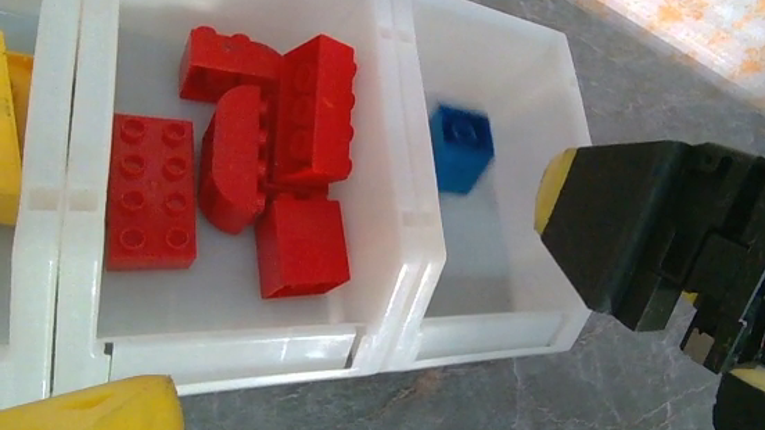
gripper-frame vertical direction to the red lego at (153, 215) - Down.
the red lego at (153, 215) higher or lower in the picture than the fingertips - Higher.
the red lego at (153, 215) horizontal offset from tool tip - 4.7 inches to the left.
